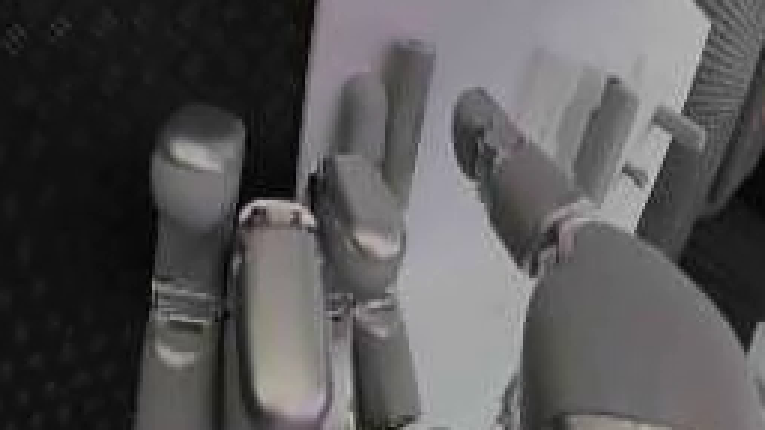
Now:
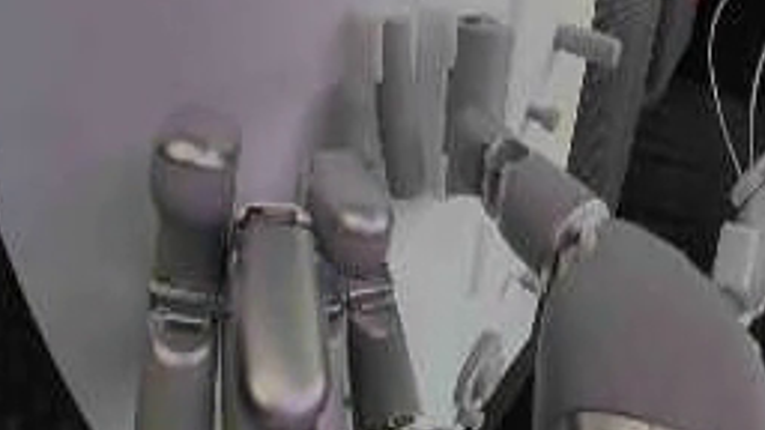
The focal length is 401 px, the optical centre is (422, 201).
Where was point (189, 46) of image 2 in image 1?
[461, 18]
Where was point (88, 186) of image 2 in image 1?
[377, 75]
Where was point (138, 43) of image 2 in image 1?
[437, 0]
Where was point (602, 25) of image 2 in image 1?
[689, 116]
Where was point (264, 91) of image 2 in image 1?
[488, 69]
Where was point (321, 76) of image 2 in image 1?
[518, 75]
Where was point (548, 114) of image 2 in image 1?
[639, 174]
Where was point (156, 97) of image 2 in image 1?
[435, 40]
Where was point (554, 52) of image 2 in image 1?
[651, 126]
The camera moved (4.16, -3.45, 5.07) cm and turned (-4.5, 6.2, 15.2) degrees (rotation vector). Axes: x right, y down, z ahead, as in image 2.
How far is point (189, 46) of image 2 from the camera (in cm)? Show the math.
Same point in image 1: (461, 18)
Lens distortion: too large to triangulate
Depth by eye ≈ 8.8 cm
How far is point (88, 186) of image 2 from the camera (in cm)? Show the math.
Same point in image 1: (377, 75)
Lens distortion: too large to triangulate
Depth by eye ≈ 7.7 cm
